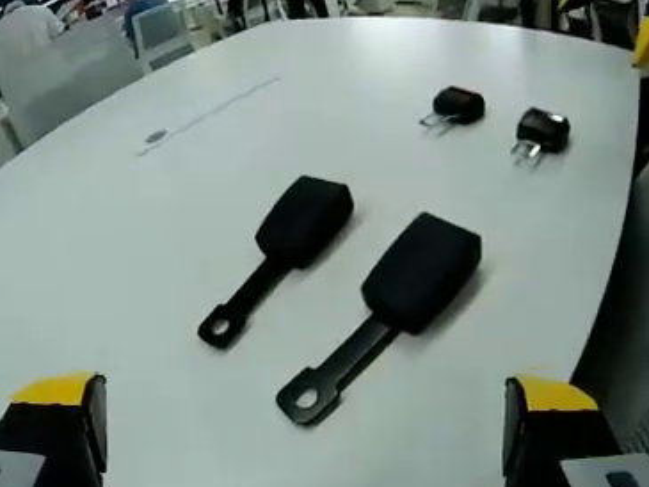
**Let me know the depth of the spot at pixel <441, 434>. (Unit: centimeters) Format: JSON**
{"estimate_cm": 16.9}

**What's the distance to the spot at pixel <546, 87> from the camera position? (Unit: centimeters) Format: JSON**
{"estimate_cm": 40.2}

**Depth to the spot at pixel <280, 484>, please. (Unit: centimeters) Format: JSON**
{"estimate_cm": 16.2}

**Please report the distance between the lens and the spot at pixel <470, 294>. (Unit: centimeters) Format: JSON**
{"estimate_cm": 22.5}

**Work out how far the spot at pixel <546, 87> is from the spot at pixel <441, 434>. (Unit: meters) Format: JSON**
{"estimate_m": 0.440}

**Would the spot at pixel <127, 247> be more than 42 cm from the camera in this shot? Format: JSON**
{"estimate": false}

